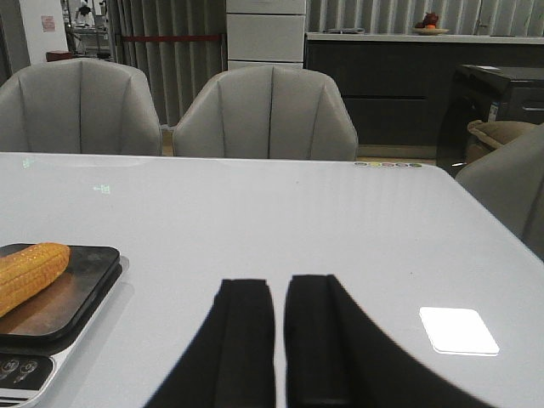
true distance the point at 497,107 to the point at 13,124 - 1642 mm
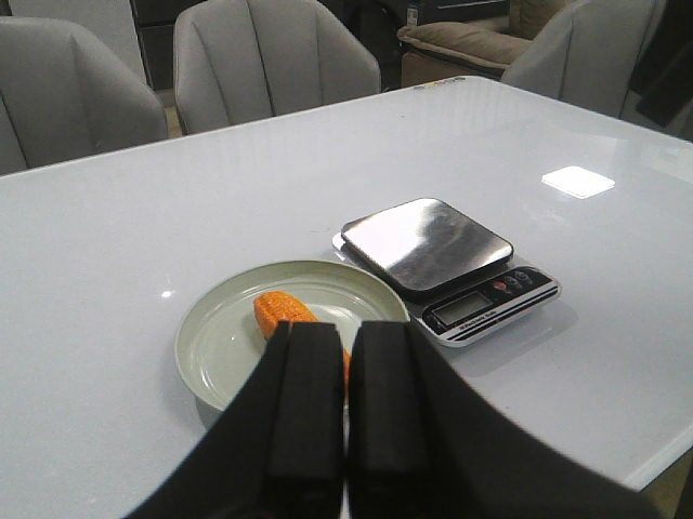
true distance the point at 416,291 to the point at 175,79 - 836 mm
